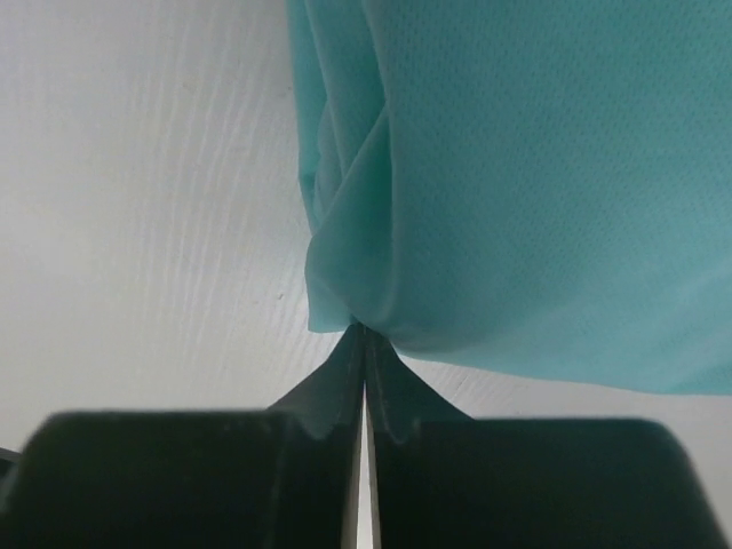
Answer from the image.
> Estimate the distance between the camera and pixel (130, 37).
Looks like 130 mm.
> From this vantage point, how far off is pixel (291, 132)?
Close to 141 mm.
> hey which is further back, pixel (232, 360) or pixel (42, 97)
The farther one is pixel (232, 360).
> What's the distance from my viewpoint to pixel (703, 331)?
Looks like 119 mm.
> Is pixel (46, 81) or pixel (524, 252) the nearer one?
Pixel (524, 252) is in front.
